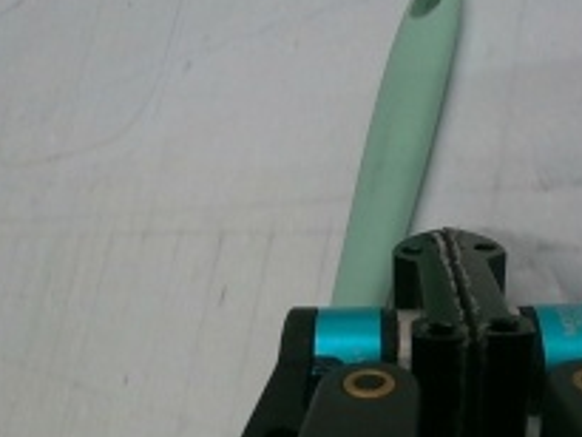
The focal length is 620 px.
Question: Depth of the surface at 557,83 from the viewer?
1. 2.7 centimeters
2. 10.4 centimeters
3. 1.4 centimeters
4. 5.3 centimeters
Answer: 2. 10.4 centimeters

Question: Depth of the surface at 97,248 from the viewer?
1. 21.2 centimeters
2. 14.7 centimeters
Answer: 1. 21.2 centimeters

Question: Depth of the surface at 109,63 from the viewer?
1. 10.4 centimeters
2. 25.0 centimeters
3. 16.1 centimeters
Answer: 2. 25.0 centimeters

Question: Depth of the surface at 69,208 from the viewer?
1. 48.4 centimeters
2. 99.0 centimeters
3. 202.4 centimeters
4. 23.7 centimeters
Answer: 4. 23.7 centimeters

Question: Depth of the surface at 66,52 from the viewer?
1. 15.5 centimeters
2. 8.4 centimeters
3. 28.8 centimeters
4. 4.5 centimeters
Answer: 3. 28.8 centimeters

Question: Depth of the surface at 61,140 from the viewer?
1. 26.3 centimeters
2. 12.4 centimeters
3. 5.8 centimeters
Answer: 1. 26.3 centimeters

